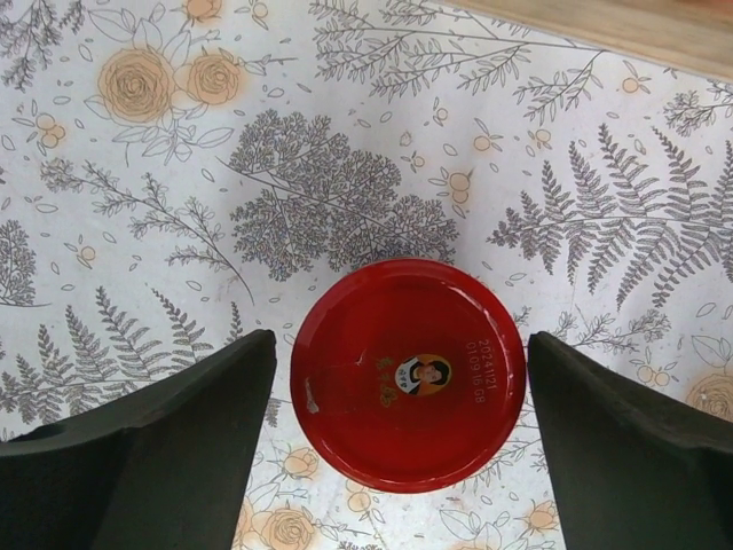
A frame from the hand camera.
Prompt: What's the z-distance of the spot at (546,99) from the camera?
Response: 0.259 m

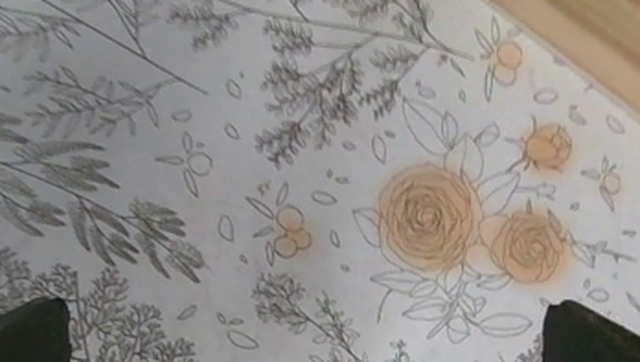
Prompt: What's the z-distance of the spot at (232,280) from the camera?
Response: 0.271 m

